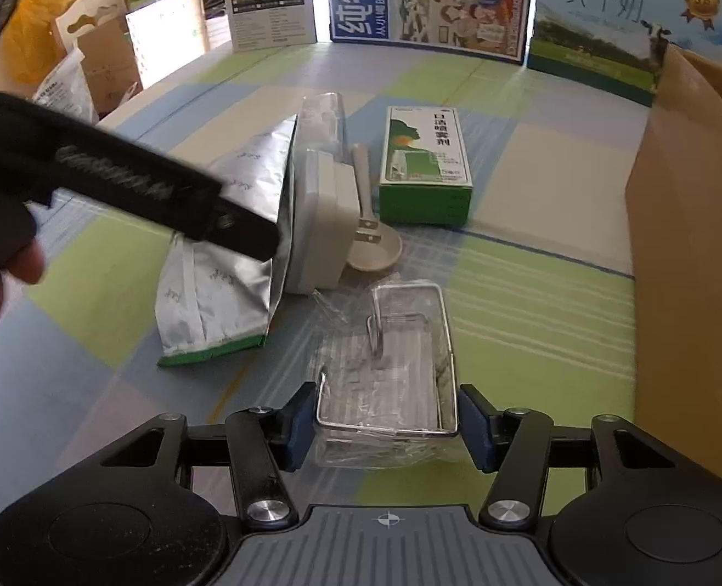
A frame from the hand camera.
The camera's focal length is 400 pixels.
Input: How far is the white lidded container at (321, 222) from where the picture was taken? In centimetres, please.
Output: 18.4 cm
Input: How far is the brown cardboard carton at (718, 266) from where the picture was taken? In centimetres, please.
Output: 10.0 cm
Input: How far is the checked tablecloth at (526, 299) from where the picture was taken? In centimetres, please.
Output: 20.1 cm
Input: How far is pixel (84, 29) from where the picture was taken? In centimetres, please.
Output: 86.3 cm
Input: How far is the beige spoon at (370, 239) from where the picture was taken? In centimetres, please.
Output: 22.5 cm
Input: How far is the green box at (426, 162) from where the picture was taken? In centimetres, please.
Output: 23.6 cm
